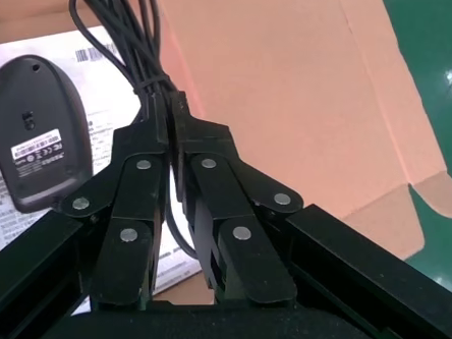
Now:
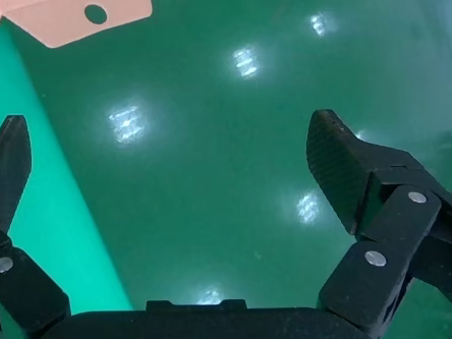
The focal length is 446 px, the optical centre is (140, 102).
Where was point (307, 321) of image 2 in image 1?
on the gripper
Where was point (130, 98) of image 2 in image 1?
hidden
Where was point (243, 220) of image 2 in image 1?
out of view
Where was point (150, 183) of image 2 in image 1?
out of view
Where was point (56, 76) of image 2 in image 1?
hidden
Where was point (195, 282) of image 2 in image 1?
out of view
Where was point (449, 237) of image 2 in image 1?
on the gripper
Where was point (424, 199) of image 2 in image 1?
on the gripper
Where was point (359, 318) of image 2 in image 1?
on the gripper
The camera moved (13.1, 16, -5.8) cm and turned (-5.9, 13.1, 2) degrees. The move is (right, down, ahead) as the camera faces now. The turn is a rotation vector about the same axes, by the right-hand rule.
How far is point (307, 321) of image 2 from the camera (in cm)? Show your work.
Match in image 1: it moves with the camera, so can't triangulate
Depth ≈ 6.7 cm
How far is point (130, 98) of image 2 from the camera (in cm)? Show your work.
Match in image 1: hidden, so can't triangulate
Depth ≈ 54.1 cm
